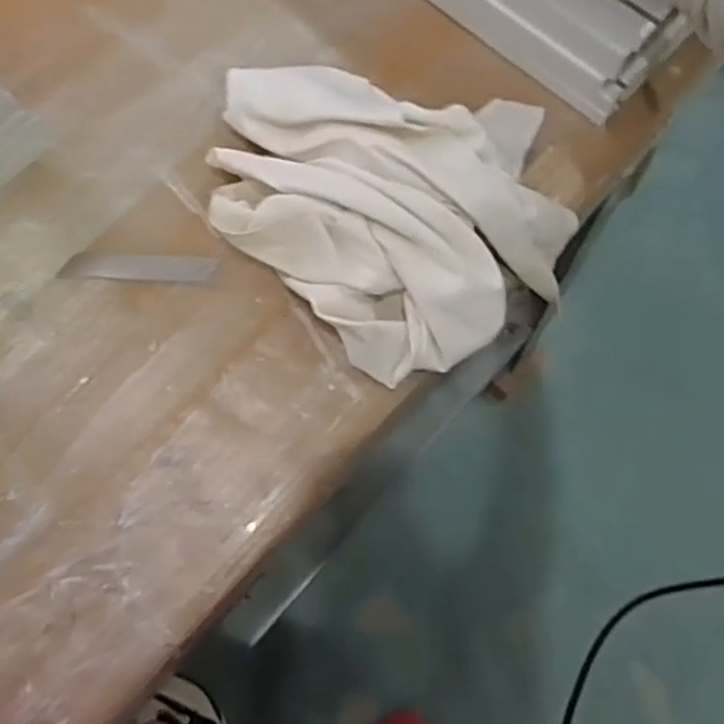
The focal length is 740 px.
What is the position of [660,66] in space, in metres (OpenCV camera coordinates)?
(0.203, -0.200, 0.501)

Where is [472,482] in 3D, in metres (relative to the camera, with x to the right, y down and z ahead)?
(0.180, 0.196, 1.203)

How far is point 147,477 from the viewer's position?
0.432m

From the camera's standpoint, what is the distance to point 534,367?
125.3 cm

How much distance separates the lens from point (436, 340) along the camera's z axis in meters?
0.428

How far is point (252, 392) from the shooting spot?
17.43 inches

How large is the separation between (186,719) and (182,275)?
0.586m

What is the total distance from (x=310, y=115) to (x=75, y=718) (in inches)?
14.42

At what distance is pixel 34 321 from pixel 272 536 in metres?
0.200

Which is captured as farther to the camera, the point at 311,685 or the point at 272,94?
the point at 311,685

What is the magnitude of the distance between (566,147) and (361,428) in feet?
0.755

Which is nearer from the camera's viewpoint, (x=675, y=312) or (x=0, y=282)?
(x=0, y=282)

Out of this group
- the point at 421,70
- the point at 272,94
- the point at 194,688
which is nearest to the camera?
the point at 272,94

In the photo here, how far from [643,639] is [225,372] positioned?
0.973 m

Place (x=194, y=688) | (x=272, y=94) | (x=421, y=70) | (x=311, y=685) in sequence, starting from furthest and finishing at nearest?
1. (x=311, y=685)
2. (x=194, y=688)
3. (x=421, y=70)
4. (x=272, y=94)

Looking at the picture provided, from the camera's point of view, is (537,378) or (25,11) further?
(537,378)

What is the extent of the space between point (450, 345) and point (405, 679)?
0.850 metres

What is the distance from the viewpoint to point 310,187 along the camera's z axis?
1.406 ft

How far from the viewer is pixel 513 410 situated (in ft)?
4.077

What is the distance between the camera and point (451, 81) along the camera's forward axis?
51.4 centimetres

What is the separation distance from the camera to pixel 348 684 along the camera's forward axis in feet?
3.623

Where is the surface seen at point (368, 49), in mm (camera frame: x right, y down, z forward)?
(5, -220, 518)

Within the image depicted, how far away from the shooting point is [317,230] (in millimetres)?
425
